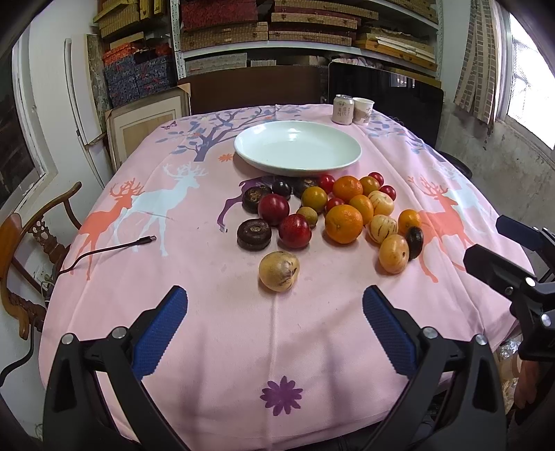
Operator: How much deeper does the surface at (121, 314) sit in the image than the surface at (329, 379), in mm?
Robot: 36 millimeters
Operator: Work out how far the surface at (249, 391) is from the camera's viewpoint. Give it in mm.
Robot: 139 millimeters
Operator: Determine whether the surface at (390, 219) is positioned at a distance of less than 100 millimeters from the camera. Yes or no?
Robot: no
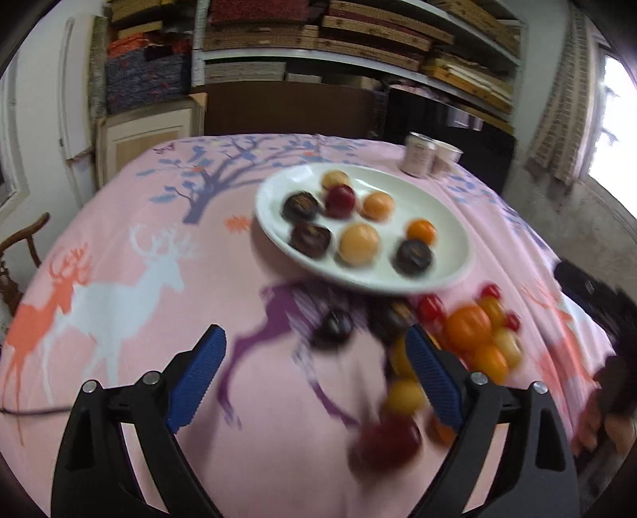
Operator: How much deeper does the surface at (277, 126) sit in the image than the surface at (368, 326), in mm?
Robot: 832 millimeters
Operator: Work out how far the surface at (328, 269) is from the camera's viewpoint. Give it in mm.
Robot: 182 millimeters
Operator: Determine whether the surface at (481, 113) is positioned at a distance of less than 2000 millimeters from the camera. Yes or no?
Robot: yes
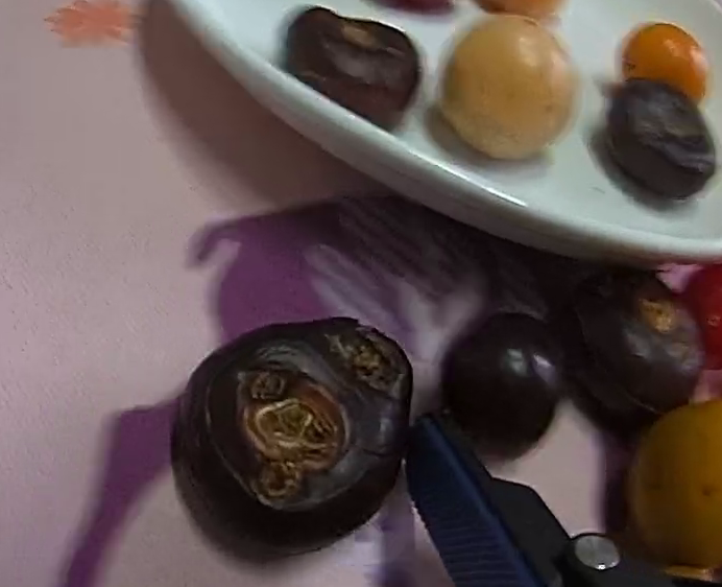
Operator: How much deeper does the surface at (447, 311) sit in the image than the surface at (497, 438), in mm?
Robot: 30 millimeters
Operator: Work out how far the surface at (673, 241) is from the camera's viewpoint. Give it in mm.
Robot: 137 millimeters
Operator: Determine whether the surface at (270, 9) is positioned at a distance of less than 81 millimeters from the camera. Yes or no?
Robot: no
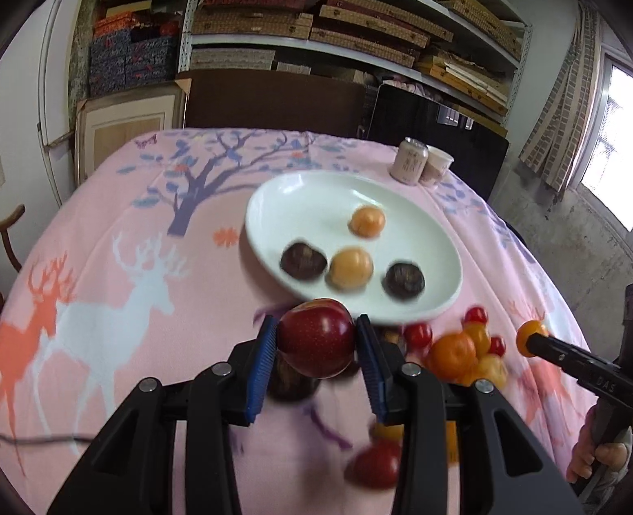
Operator: How much deeper does the surface at (128, 282) sit in the image than the surface at (321, 421), in mm?
Robot: 37 millimeters
Operator: Work out how far the surface at (481, 135) is from the camera's viewpoint. Give it in mm.
Robot: 1111 millimeters
Operator: Determine whether the surface at (526, 310) is positioned at a distance of less than 200 millimeters from the camera. Yes or no?
Robot: no
